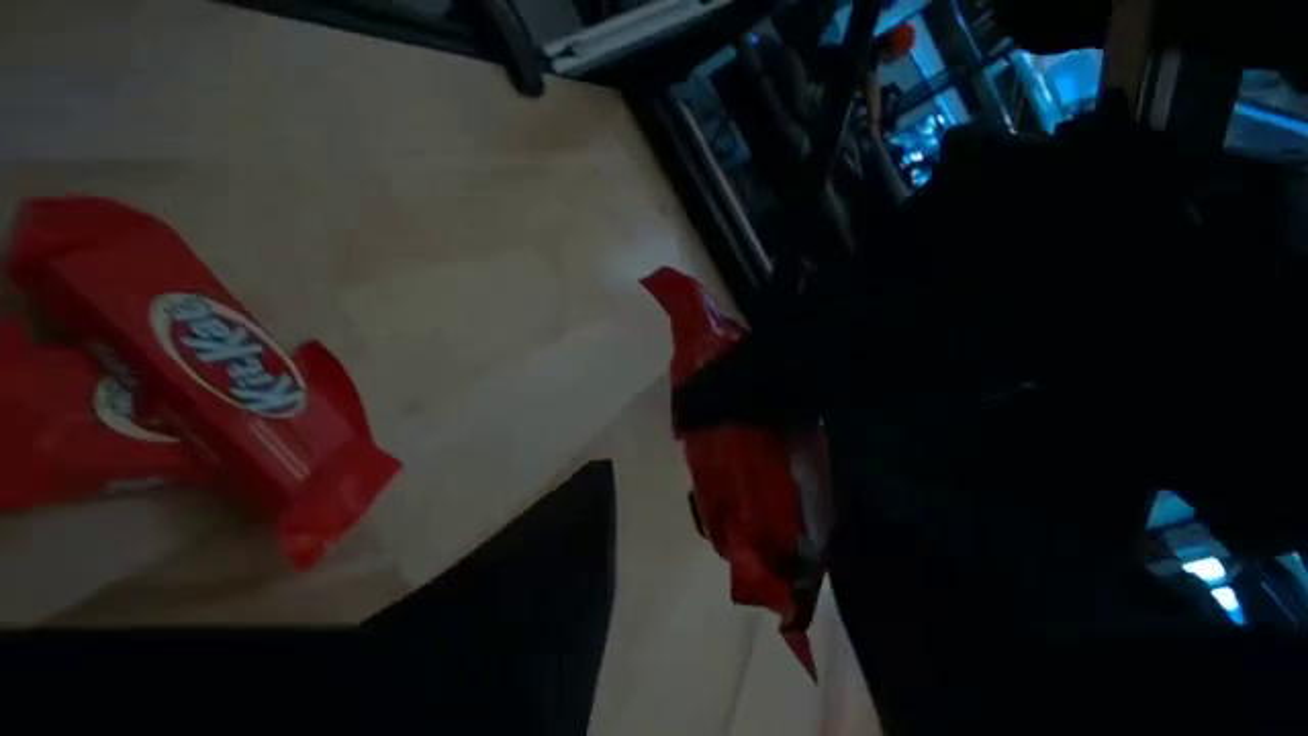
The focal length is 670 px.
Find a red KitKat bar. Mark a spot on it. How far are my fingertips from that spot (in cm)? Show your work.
Where the fingertips would meet: at (726, 487), depth ≈ 10.9 cm
Red KitKat bar: at (260, 409), depth ≈ 15.2 cm
Forward = object depth - fingertip depth = 15.2 - 10.9 = 4.3 cm
Right of the fingertips ≈ -10.3 cm
Down from the fingertips ≈ -1.0 cm
Distance = √(forward² + right² + down²) = √(4.3² + (-10.3)² + (-1.0)²) = 11.2 cm
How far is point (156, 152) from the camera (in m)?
0.175
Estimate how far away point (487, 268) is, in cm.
28.1
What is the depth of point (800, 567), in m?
0.119
